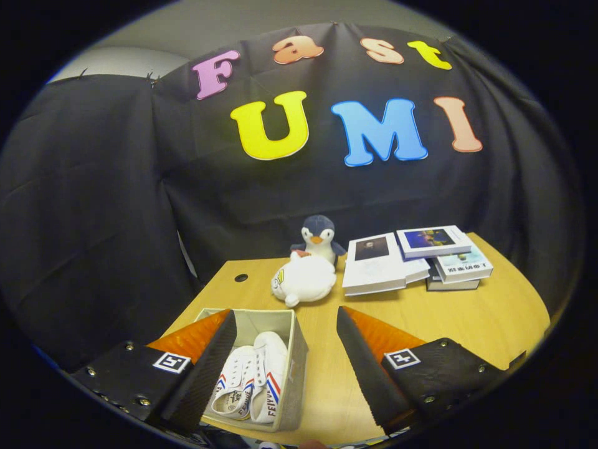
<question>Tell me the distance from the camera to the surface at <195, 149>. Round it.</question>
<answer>approximately 0.81 m</answer>
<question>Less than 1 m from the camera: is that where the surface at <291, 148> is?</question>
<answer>yes</answer>
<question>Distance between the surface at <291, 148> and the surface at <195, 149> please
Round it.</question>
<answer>approximately 0.46 m</answer>
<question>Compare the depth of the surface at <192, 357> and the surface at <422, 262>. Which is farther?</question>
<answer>the surface at <422, 262></answer>
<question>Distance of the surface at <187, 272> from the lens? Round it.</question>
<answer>approximately 1.00 m</answer>
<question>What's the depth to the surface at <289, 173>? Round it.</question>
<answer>approximately 0.80 m</answer>
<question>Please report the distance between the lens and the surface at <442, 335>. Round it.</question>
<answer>approximately 0.31 m</answer>
